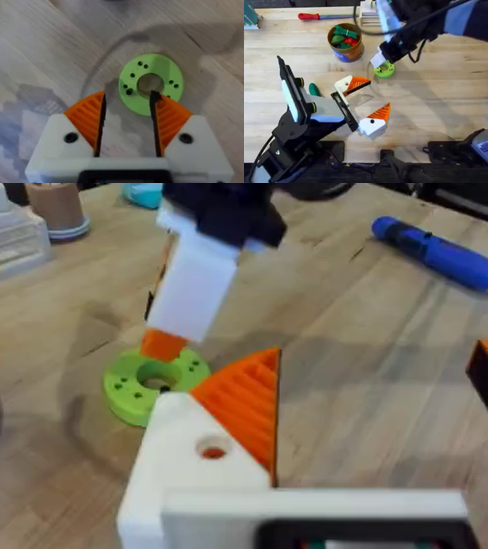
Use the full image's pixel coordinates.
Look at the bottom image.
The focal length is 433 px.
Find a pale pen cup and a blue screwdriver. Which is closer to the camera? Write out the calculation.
Pale pen cup: at (54, 195), depth ≈ 52.5 cm
Blue screwdriver: at (437, 250), depth ≈ 62.0 cm
Compare the depths: 52.5 < 62.0
Answer: pale pen cup
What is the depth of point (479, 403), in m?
0.426
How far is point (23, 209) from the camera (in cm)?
49.9
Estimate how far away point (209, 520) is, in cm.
8.7
